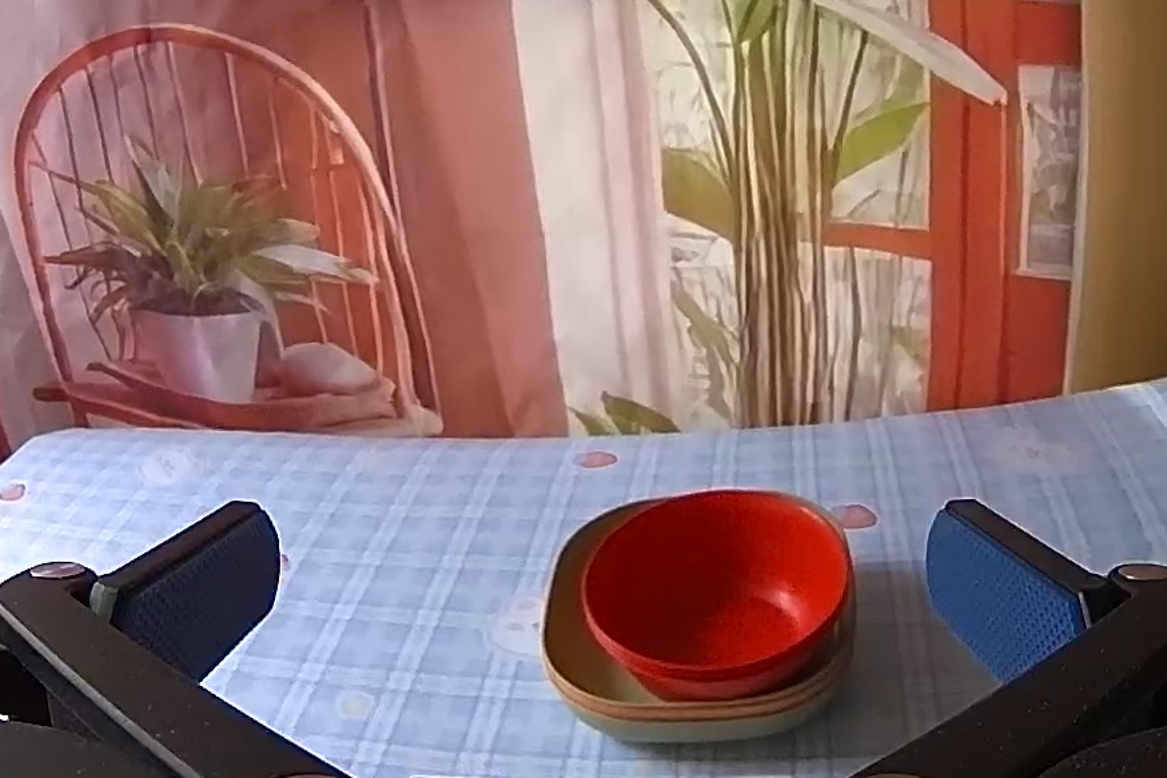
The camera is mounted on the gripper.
The red bowl at (713, 597) measures 12 centimetres across.
